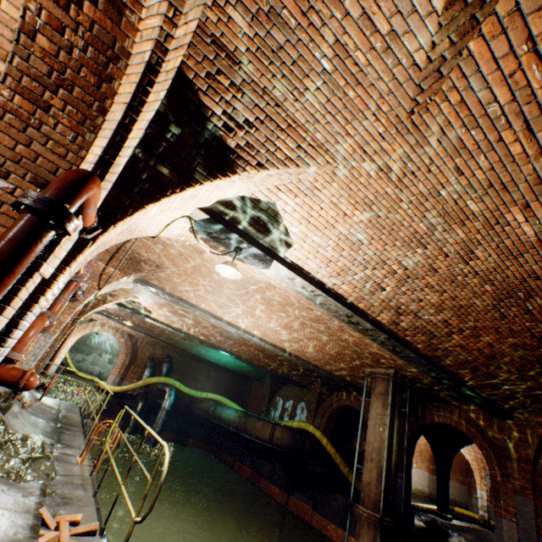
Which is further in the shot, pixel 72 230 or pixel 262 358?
pixel 262 358

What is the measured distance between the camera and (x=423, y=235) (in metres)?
3.83

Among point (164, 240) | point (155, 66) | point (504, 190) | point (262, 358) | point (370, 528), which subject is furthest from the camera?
point (262, 358)

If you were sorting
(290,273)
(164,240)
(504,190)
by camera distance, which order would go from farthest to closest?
(164,240) → (290,273) → (504,190)

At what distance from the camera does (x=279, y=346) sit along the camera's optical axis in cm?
1032

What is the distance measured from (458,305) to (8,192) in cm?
641

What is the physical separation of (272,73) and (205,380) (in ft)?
78.8

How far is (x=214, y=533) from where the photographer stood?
15.3m

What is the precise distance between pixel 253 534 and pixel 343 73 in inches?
726

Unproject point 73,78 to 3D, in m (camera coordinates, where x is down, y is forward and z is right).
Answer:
(-1.51, 2.13, -1.55)

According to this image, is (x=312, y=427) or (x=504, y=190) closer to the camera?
(x=504, y=190)

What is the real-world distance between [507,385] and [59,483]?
10.5 metres

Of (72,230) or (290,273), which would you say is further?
(290,273)

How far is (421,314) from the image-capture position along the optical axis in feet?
17.9

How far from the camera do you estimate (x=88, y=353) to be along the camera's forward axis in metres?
26.5

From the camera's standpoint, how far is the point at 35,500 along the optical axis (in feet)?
12.2

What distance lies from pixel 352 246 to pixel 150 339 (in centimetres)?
2045

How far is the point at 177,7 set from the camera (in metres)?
1.97

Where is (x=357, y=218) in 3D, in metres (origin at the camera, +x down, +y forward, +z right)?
(-0.75, 3.88, 1.24)

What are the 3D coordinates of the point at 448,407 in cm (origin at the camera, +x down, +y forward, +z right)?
(581, 1152, 754)

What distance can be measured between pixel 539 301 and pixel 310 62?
491cm

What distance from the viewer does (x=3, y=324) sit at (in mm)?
2525

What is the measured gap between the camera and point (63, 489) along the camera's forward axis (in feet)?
14.8
